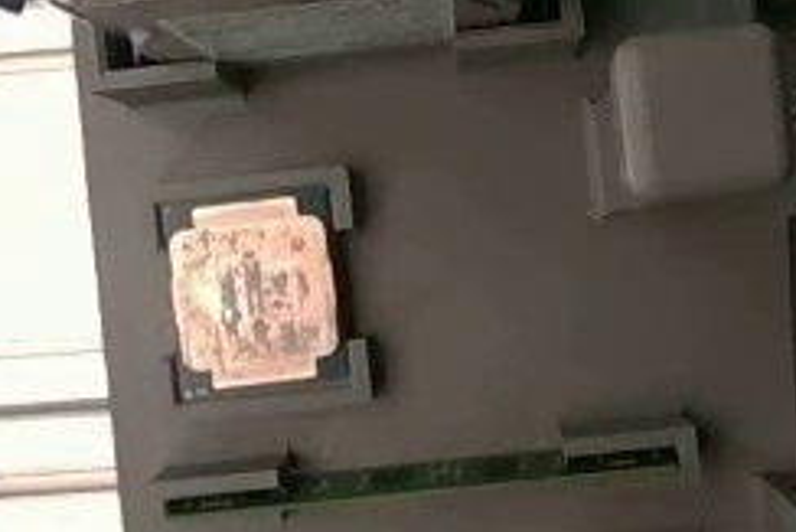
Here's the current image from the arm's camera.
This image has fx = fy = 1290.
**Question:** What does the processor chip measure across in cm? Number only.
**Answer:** 4.3

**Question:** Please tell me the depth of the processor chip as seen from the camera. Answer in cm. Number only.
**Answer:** 34.5

